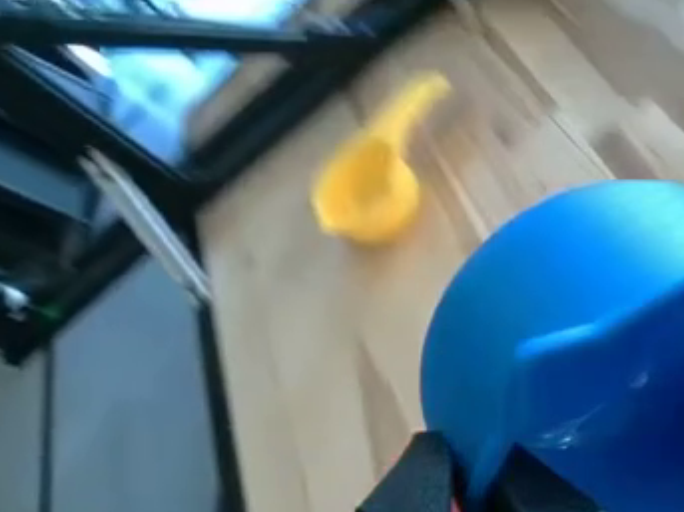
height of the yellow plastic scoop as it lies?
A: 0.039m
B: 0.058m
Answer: A
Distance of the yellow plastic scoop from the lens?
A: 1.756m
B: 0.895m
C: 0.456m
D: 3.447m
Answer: C
